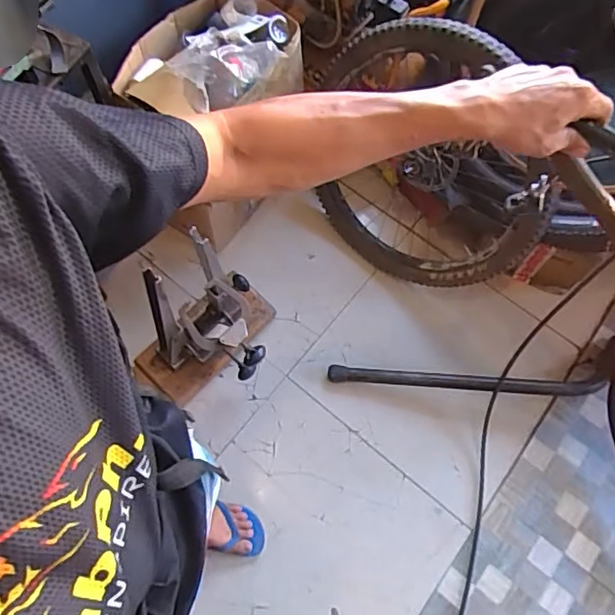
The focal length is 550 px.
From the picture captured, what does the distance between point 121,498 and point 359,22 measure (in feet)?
4.47

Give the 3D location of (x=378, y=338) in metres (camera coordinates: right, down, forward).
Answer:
(0.190, 0.081, 1.504)

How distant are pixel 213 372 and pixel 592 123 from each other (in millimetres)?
1105

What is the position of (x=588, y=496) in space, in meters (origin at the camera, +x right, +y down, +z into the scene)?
(0.687, 0.460, 1.407)

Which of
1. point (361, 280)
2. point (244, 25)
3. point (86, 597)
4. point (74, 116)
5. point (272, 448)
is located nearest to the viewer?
point (74, 116)

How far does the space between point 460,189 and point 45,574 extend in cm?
126.0

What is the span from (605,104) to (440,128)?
154 mm

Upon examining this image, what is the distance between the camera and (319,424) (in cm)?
143.2

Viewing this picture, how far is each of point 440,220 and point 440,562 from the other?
35.13 inches

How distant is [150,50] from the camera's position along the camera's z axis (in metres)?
1.28

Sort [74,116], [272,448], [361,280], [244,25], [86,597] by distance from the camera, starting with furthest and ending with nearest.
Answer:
[361,280], [272,448], [244,25], [86,597], [74,116]

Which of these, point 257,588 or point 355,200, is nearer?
point 257,588

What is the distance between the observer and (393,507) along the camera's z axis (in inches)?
54.03

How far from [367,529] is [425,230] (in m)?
0.84

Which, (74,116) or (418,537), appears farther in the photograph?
(418,537)

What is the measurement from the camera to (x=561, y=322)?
156.2cm

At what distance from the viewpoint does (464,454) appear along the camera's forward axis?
56.23 inches

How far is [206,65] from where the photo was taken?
1112 millimetres

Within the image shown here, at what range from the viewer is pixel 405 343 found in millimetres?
1487

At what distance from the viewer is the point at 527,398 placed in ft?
4.76

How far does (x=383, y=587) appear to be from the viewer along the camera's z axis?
1.32m

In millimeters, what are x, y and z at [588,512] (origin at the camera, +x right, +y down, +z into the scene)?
(679, 494, 1392)
